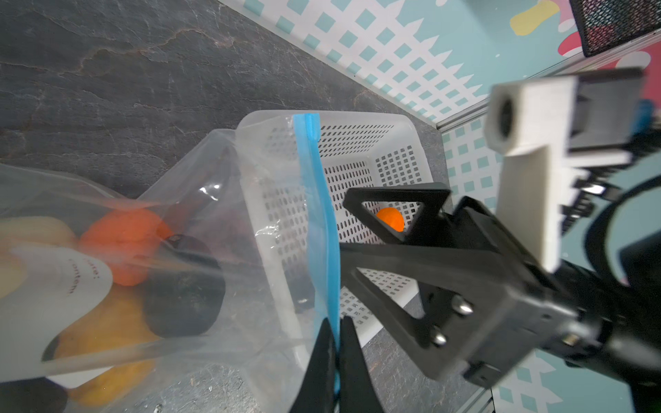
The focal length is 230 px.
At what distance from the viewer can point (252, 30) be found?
0.375 meters

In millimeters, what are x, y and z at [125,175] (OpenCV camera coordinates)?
(-221, -24, 244)

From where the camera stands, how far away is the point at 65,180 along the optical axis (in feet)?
0.706

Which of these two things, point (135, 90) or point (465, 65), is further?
point (465, 65)

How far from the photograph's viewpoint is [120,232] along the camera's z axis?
0.718 ft

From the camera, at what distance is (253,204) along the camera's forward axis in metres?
0.218

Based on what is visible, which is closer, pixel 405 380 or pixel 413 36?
pixel 405 380

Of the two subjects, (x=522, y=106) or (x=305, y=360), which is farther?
(x=305, y=360)

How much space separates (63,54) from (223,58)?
6.39 inches

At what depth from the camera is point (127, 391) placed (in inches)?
8.26

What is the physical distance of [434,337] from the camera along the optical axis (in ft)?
0.375

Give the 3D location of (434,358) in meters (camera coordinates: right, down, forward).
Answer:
(0.050, 0.074, 0.115)

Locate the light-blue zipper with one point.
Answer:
(317, 200)

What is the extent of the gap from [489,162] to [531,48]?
0.280m

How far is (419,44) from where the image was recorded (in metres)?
0.506

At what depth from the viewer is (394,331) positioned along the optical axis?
0.401ft

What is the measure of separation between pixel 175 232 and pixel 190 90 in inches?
6.83

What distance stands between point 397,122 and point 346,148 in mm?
102
